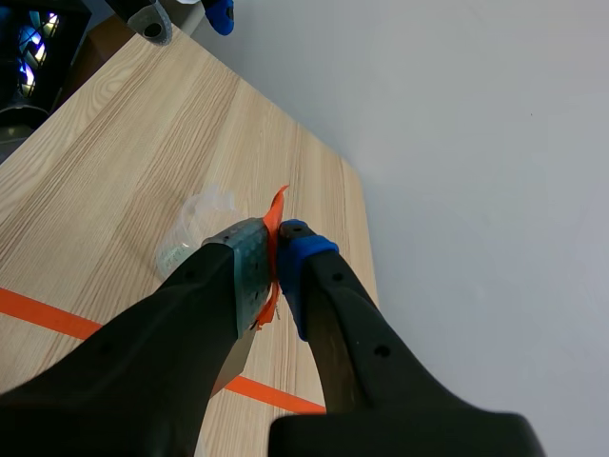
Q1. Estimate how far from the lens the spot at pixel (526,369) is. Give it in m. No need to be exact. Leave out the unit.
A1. 0.98

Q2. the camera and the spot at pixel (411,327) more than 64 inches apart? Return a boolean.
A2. false

